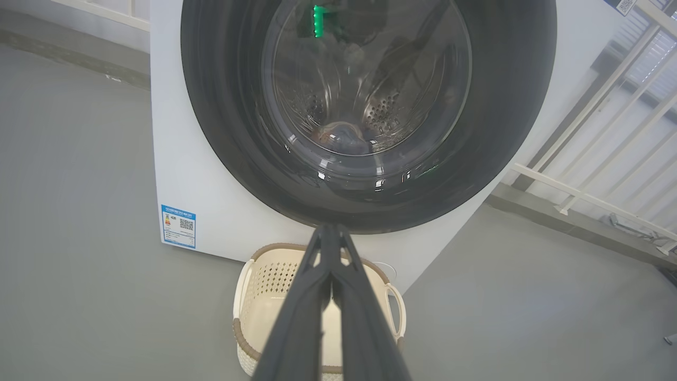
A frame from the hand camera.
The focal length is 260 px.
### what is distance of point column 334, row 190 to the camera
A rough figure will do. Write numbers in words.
Four hundred twenty-two millimetres

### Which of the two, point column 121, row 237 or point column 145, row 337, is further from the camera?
Point column 121, row 237

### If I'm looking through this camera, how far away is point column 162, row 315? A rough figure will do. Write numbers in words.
Four hundred fifty-four millimetres

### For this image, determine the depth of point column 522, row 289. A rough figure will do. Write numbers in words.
Eight hundred forty-nine millimetres

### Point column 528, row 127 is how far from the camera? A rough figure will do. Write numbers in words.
Three hundred forty millimetres

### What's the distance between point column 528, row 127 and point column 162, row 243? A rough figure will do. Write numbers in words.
Seven hundred six millimetres

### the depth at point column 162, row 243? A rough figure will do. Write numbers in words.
Five hundred sixty-two millimetres

